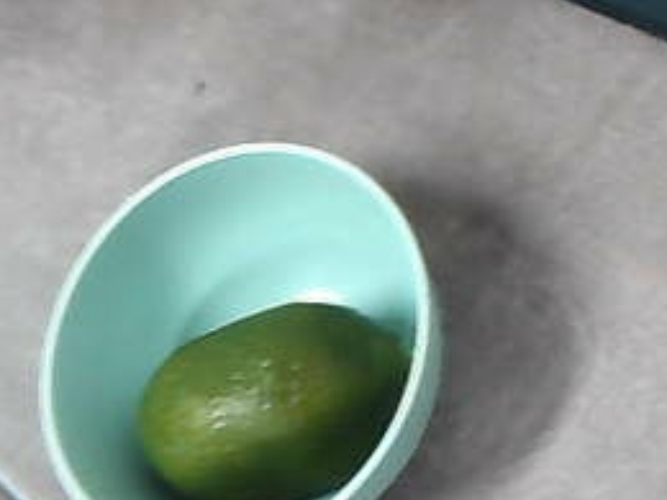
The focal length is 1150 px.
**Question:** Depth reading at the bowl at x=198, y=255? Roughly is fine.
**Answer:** The depth is 367 mm.

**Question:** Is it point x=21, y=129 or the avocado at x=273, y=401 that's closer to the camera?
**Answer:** That would be the avocado at x=273, y=401.

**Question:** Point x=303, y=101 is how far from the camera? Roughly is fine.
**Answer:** 408 mm.

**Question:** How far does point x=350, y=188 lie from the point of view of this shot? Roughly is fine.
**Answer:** I'd estimate 327 mm.

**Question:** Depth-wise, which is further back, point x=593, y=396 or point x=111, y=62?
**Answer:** That's point x=111, y=62.

